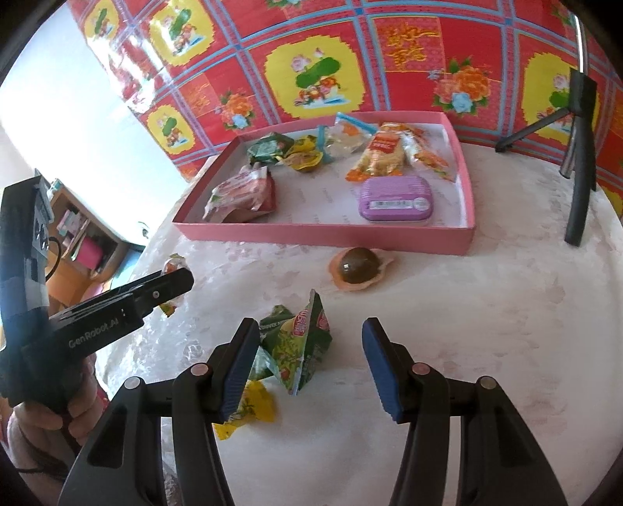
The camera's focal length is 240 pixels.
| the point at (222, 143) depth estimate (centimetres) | 34.8 |
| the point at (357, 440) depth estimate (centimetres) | 11.0 |
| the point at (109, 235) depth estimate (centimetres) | 128.3 |
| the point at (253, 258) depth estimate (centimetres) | 20.6 |
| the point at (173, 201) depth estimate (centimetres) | 58.9 |
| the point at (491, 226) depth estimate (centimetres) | 15.2 |
